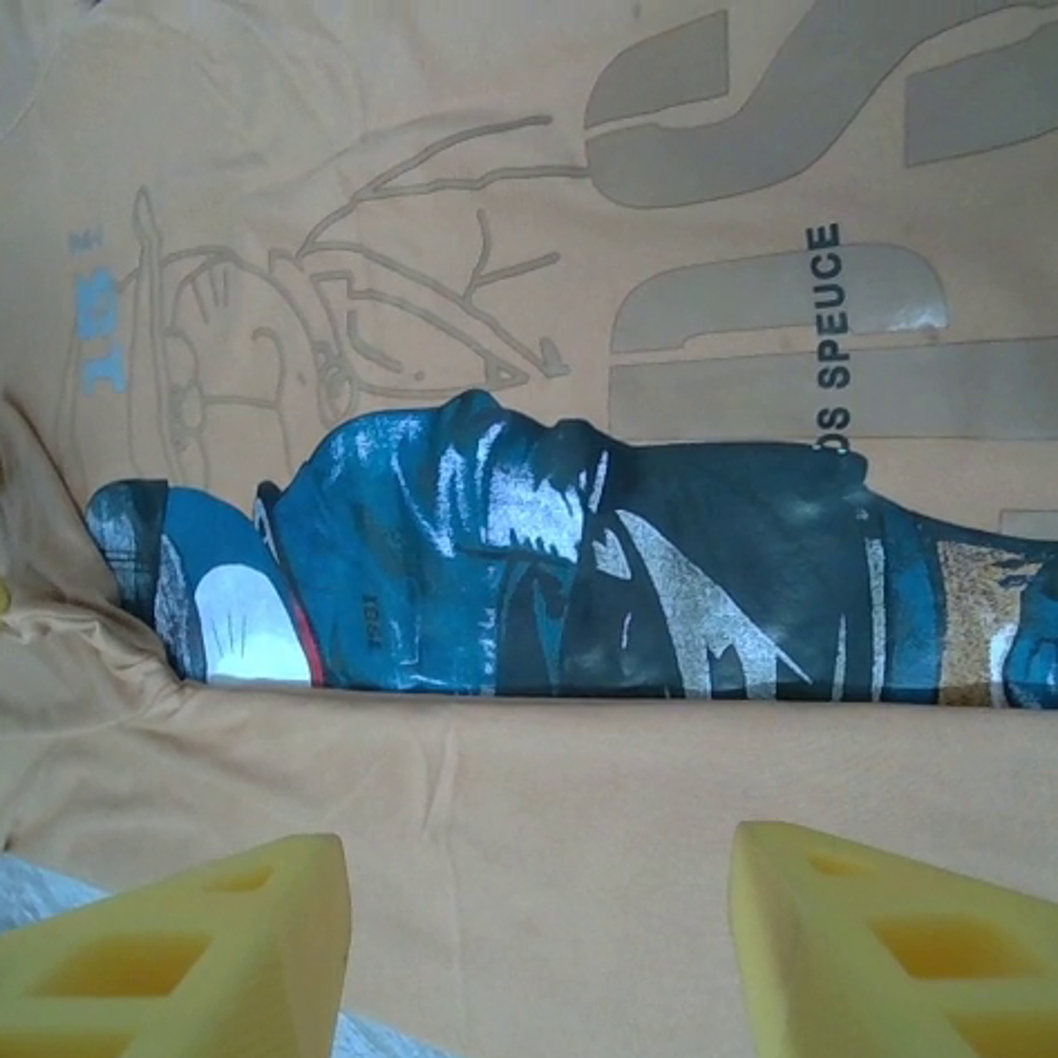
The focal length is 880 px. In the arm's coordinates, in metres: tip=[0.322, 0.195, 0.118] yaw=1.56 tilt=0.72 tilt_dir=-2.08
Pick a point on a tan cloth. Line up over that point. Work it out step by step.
Tan cloth: pixel (204, 233)
Going straight down, the gripper lands at: (849, 662)
Offset right in the picture ≈ -0.199 m
Offset up in the picture ≈ 0.112 m
Picture right, in the arm's axes = (cos(yaw), sin(yaw)) = (cos(1.56), sin(1.56)) = (0.011, 1.000)
Picture up, in the arm's axes = (-sin(yaw), cos(yaw)) = (-1.000, 0.011)
Move = offset right * picture right + offset up * picture up = -0.199 * (0.011, 1.000) + 0.112 * (-1.000, 0.011) = (-0.114, -0.198) m
Goal = tip + move = (0.322, 0.195) + (-0.114, -0.198) = (0.208, -0.003) m
Length of the move = sqrt((-0.114)^2 + (-0.198)^2) = 0.228 m
Lined up before the move (within 0.02 m)? 0.228 >= 0.02, so no
